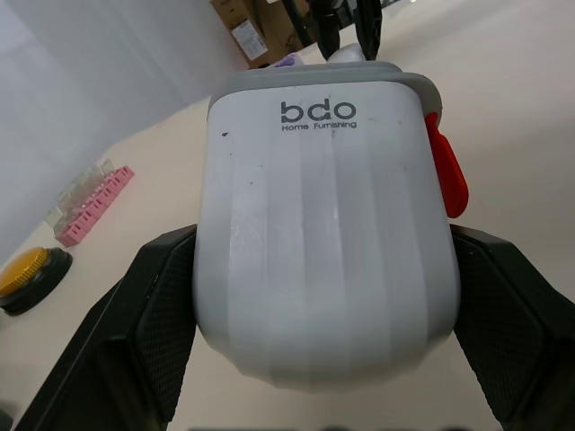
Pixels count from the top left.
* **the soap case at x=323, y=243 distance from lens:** 73 mm
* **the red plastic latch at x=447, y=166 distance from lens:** 107 mm
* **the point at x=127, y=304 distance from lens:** 62 mm
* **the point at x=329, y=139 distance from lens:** 85 mm
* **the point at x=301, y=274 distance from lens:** 71 mm
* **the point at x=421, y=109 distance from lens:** 96 mm
